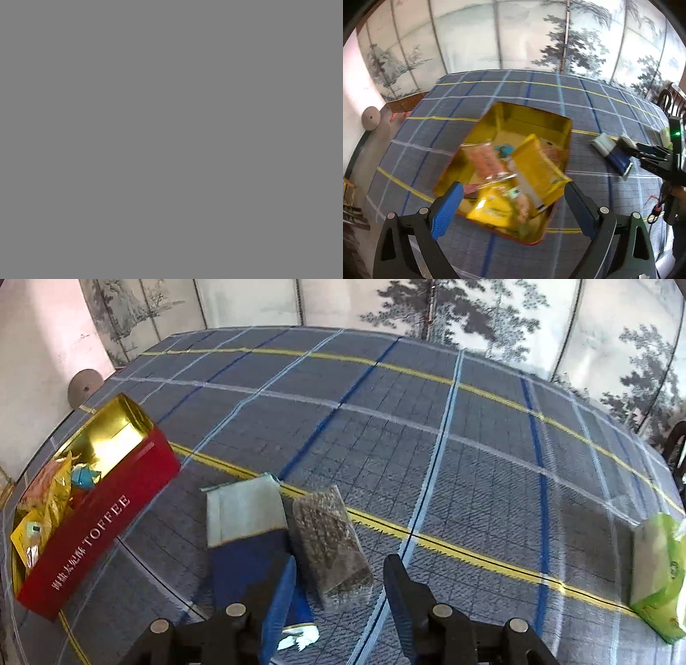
### Report the depth value at the yellow bag near [536, 171]. (Unit: cm)
17.6 cm

### Find out if the spot at pixel [589, 174] is farther than 10 cm from the camera
True or false?
true

### Please report the distance between the lens and the spot at pixel [461, 42]. (Unit: cm)
73.7 cm

### camera to the spot at pixel [535, 224] longer than camera to the spot at pixel [427, 62]? True or false?
false

### Is the spot at pixel [427, 77] or the spot at pixel [593, 78] the nearer one?
the spot at pixel [593, 78]

